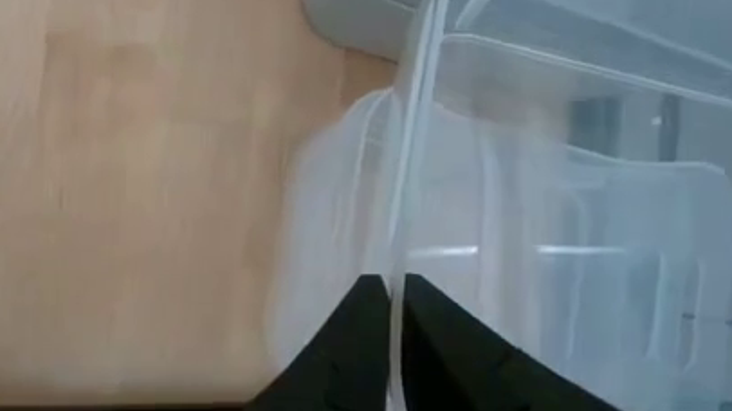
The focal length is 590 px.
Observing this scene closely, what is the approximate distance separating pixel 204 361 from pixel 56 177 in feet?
0.34

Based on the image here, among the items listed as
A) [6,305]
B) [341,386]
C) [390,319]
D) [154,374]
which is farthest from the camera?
[154,374]

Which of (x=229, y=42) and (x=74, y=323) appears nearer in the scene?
(x=74, y=323)

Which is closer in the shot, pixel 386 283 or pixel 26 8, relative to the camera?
pixel 386 283

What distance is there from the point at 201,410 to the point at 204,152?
0.389 ft

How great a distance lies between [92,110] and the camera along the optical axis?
249 mm

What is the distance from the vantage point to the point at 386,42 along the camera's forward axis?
11.05 inches

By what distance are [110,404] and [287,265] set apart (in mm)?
99

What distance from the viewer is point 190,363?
0.27 metres

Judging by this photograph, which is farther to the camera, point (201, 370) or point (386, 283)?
point (201, 370)

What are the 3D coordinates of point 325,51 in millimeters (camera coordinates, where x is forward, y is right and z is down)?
(296, -21, -78)

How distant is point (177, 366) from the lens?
0.26 m

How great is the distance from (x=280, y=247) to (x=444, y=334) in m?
0.21

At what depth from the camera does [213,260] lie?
271mm

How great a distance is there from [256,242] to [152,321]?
0.06 metres

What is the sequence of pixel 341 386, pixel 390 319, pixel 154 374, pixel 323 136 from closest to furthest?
pixel 341 386, pixel 390 319, pixel 154 374, pixel 323 136

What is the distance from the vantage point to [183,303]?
264 mm

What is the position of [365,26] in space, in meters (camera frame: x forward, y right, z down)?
(0.266, -0.001, -0.081)

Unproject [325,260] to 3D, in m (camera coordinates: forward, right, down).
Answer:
(0.291, -0.020, 0.027)

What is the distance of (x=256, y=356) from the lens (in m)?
0.28

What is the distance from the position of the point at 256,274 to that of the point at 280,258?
0.54 inches

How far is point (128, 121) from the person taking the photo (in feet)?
0.84

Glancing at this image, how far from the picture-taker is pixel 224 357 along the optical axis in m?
0.27
